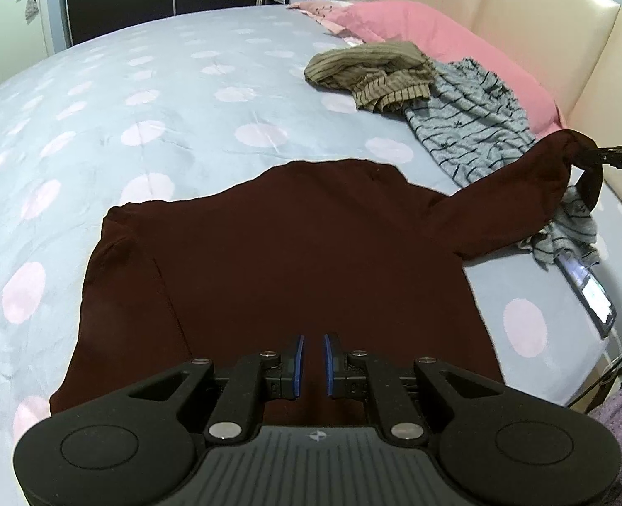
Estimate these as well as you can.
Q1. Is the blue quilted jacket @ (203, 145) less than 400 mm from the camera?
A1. Not in frame.

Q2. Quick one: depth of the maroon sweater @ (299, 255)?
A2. About 283 mm.

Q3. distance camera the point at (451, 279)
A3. About 279 mm.

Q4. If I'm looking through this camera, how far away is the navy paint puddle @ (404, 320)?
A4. Navy paint puddle not visible.

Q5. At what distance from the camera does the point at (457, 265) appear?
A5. About 287 mm.

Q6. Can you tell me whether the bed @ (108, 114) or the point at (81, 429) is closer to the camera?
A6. The point at (81, 429).

